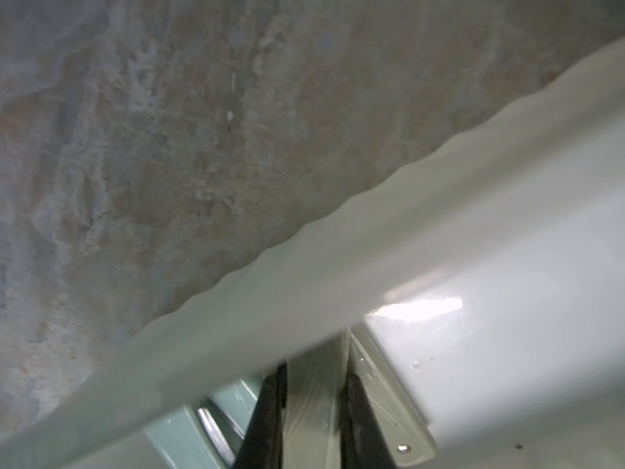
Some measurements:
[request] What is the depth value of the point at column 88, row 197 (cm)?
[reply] 9.1 cm
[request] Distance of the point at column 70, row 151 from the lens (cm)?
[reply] 8.6 cm
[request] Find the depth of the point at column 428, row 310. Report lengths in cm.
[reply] 9.9 cm
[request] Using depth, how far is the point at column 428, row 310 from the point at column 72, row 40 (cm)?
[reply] 14.0 cm
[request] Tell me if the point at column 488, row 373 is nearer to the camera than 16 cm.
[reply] yes
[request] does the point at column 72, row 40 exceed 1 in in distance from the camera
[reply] yes
